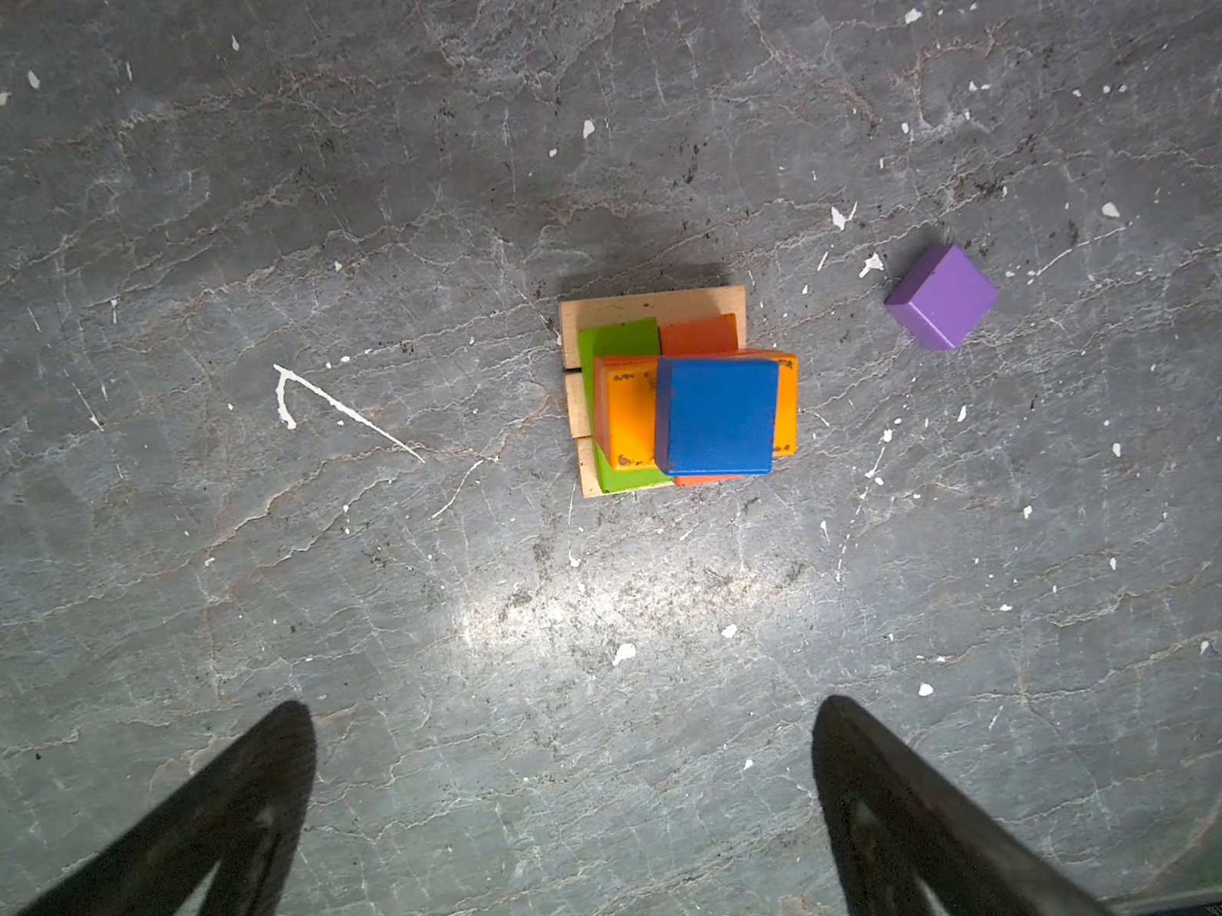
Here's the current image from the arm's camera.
[request] In a depth image where larger numbers mean farther from the camera, which would have the larger value, the purple cube seen at (943, 296) or the blue block seen at (714, 415)?
[reply] the purple cube
[request] Which should a helper touch first if told to work through the objects from left to right in this photo, the blue block seen at (714, 415) or the purple cube seen at (943, 296)?
[reply] the blue block
[request] To slide the blue block seen at (714, 415) horizontally in the image until it touches the purple cube seen at (943, 296), which way does the blue block seen at (714, 415) move, right or left?
[reply] right
